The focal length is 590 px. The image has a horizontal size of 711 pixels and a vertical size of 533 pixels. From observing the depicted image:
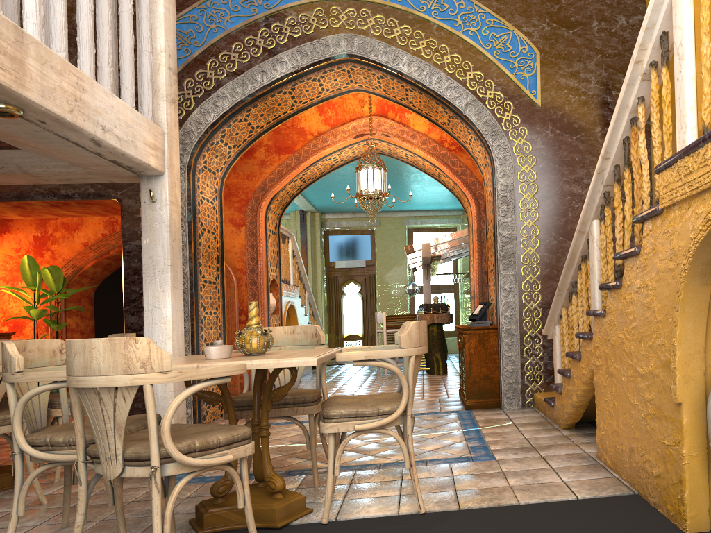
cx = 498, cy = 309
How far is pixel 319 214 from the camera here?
17462mm

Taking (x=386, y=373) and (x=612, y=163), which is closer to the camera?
(x=612, y=163)

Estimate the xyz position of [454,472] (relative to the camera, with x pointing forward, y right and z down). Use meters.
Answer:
(4.50, -0.31, 1.24)

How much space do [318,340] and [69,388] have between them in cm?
208

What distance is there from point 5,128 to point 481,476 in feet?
12.5

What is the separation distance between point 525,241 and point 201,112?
13.5 feet

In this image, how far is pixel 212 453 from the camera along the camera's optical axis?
9.33 ft

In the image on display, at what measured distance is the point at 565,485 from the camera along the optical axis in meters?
4.03

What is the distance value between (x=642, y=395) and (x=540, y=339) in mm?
3778

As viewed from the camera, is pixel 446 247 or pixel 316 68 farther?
pixel 446 247

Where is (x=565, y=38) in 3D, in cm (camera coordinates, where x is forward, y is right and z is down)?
(750, 80, -343)

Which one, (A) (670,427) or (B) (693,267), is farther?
(A) (670,427)

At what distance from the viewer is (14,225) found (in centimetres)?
961

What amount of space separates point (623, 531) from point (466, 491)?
1.19 m

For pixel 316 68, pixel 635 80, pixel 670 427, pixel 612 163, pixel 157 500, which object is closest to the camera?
pixel 157 500

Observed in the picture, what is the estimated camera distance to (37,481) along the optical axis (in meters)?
4.17

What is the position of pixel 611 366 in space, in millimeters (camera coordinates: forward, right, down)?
(4272, 826, 414)

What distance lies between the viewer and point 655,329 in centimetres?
344

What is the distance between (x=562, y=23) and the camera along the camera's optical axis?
7.50 meters

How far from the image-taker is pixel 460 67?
7334 millimetres

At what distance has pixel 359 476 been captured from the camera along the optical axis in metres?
4.51

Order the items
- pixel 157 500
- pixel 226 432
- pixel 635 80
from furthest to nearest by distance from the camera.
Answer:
pixel 635 80 → pixel 226 432 → pixel 157 500

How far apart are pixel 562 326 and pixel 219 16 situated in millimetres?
5487
